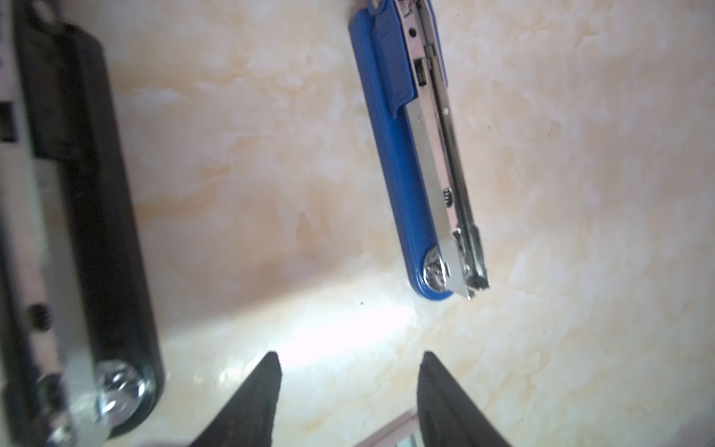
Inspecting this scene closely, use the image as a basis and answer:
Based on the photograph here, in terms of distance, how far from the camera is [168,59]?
10.5 centimetres

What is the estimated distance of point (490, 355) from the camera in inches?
7.05

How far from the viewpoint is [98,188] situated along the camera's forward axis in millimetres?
95

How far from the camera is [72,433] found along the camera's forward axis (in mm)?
80

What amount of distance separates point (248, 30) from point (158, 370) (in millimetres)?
149

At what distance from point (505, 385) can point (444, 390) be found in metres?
0.161

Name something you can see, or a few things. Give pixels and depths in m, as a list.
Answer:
- black stapler (77, 232): 0.088 m

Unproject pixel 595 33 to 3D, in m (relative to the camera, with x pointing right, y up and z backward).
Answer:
(0.178, 0.127, -0.179)

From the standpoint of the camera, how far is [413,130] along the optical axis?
119mm

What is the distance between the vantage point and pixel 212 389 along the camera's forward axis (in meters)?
0.123

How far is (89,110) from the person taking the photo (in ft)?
0.303

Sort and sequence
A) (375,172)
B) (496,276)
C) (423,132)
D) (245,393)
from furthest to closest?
1. (496,276)
2. (375,172)
3. (423,132)
4. (245,393)

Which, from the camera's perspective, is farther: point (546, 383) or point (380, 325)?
point (546, 383)

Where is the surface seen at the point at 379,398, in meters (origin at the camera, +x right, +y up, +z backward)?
(0.019, -0.101, -0.154)

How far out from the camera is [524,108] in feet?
0.547

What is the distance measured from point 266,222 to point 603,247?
26.6cm

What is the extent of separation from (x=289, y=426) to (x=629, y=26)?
0.350 meters

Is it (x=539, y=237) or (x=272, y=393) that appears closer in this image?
(x=272, y=393)
